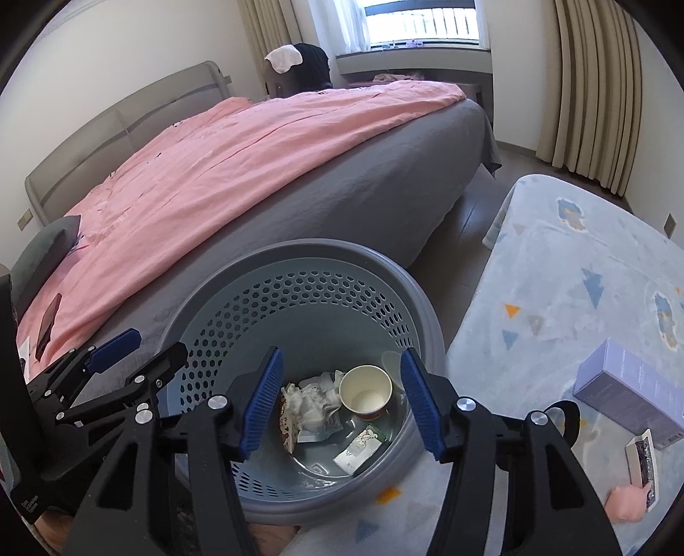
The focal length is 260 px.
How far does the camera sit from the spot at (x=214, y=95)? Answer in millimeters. That's 1584 mm.
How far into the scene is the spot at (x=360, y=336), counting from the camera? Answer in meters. It's roughly 0.335 m from the lens.
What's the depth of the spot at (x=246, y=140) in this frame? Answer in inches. I'd estimate 16.1 in.
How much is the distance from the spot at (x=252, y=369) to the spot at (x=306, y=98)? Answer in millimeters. Around 1005 mm.
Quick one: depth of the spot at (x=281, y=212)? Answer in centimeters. 33.5 cm.
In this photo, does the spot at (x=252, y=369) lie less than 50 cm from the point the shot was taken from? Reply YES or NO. YES
